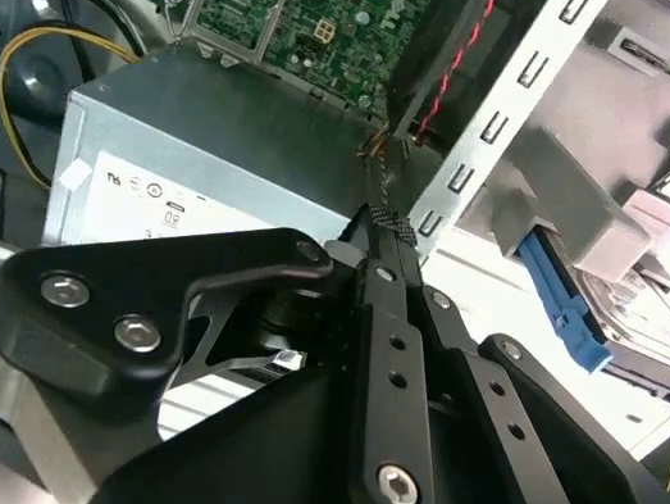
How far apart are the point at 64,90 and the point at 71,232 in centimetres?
17.0

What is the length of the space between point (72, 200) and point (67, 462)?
18.3 cm

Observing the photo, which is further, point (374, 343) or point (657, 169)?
point (657, 169)

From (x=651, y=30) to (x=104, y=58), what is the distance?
345 mm

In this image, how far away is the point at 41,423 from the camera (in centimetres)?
6.9

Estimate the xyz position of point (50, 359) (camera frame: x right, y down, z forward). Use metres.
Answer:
(-0.038, 0.014, 0.068)

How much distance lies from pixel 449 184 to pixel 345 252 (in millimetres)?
76

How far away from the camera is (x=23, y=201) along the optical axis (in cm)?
25.4

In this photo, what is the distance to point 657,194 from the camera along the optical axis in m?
0.358

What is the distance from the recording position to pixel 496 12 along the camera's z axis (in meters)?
0.172

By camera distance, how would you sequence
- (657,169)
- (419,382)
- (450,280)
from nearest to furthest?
(419,382)
(657,169)
(450,280)

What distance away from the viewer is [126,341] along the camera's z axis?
7.0 cm

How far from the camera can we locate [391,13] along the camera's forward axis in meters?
0.304

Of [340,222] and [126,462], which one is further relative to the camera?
[340,222]

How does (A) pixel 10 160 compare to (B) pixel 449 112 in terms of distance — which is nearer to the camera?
(B) pixel 449 112

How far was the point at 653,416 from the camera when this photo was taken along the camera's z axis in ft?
1.598

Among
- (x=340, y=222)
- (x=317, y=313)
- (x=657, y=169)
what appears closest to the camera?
(x=317, y=313)

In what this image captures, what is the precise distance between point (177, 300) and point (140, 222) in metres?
0.157

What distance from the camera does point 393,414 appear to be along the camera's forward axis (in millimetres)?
74

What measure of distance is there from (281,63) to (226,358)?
0.846ft

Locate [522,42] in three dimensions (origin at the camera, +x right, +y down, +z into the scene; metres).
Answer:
(0.061, -0.068, 0.164)

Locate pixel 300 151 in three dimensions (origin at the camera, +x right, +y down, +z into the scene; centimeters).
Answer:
(-1.7, -4.9, 25.2)

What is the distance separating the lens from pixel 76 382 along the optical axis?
68 mm
